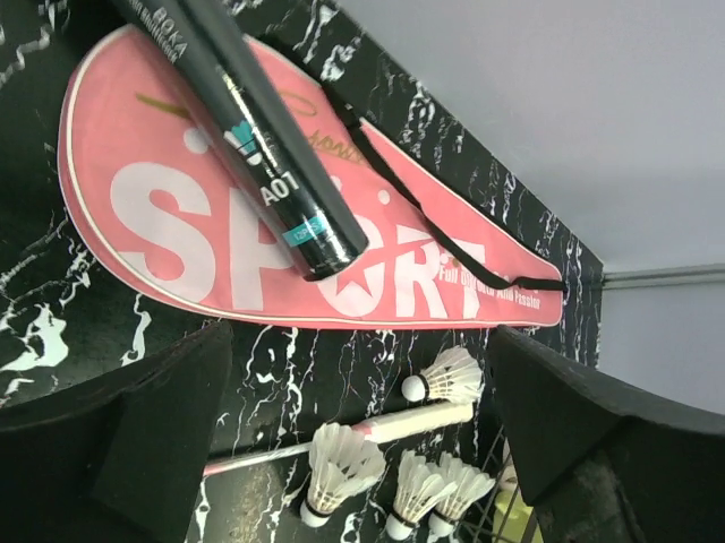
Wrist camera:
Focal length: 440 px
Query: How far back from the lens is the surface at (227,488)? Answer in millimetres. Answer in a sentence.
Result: From the viewpoint of this photo, the surface at (227,488) is 346 mm away.
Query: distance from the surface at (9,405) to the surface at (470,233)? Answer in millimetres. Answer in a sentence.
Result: The segment joining the surface at (9,405) and the surface at (470,233) has a length of 491 mm.
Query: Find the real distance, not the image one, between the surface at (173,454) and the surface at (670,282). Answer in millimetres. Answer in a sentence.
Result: The surface at (670,282) lies at a distance from the surface at (173,454) of about 1016 mm.
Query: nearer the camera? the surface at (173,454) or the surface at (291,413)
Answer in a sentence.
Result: In the comparison between the surface at (173,454) and the surface at (291,413), the closer to the camera is the surface at (173,454).
